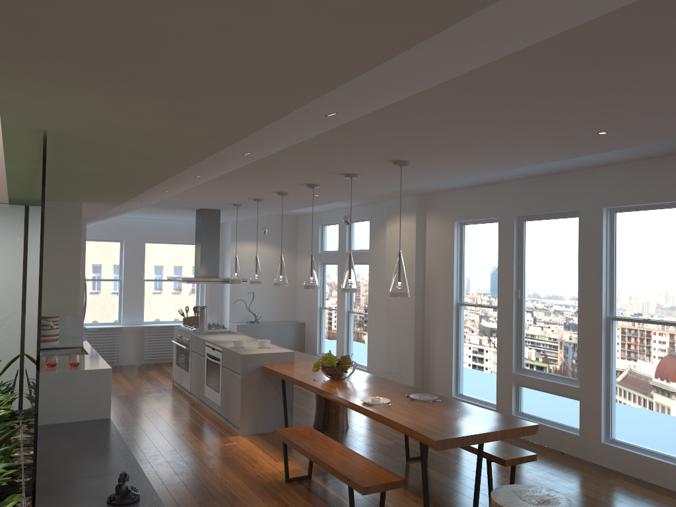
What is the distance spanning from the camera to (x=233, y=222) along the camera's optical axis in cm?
1050

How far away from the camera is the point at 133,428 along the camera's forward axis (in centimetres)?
618

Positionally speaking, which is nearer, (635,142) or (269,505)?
(635,142)

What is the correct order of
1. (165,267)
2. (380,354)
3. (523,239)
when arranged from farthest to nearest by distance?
(165,267) > (380,354) > (523,239)

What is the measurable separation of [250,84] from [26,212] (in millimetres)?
4613

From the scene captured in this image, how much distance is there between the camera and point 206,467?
5.05m

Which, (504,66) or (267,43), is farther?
(504,66)

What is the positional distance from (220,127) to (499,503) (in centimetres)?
262

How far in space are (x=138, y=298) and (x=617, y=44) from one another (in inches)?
372

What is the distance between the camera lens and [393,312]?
8026mm

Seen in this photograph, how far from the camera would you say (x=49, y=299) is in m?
4.96

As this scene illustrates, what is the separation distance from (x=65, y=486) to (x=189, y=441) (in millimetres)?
2255

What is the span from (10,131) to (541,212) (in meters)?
4.95

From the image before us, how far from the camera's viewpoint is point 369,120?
311cm

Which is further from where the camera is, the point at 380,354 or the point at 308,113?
the point at 380,354

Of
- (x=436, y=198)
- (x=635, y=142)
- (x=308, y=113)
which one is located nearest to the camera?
(x=308, y=113)

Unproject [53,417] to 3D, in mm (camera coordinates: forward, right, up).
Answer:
(4968, -2412, -1392)

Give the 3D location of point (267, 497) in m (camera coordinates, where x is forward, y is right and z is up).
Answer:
(4.41, -0.53, -1.84)

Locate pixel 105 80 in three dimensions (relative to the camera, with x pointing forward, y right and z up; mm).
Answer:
(1690, -670, 500)

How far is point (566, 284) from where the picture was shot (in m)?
5.76

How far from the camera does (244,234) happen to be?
10594 mm

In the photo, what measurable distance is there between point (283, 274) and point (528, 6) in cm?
500

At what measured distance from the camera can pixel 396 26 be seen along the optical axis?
4.18 ft
